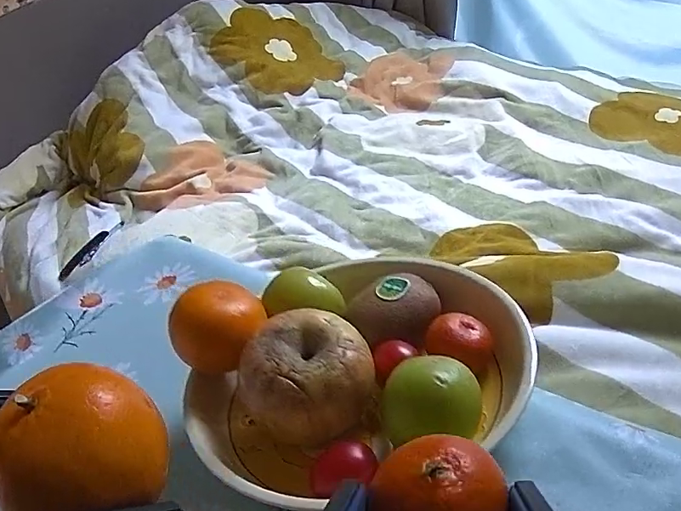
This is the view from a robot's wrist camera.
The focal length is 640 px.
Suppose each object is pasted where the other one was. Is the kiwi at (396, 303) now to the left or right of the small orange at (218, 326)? left
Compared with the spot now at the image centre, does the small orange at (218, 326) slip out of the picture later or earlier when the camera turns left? later
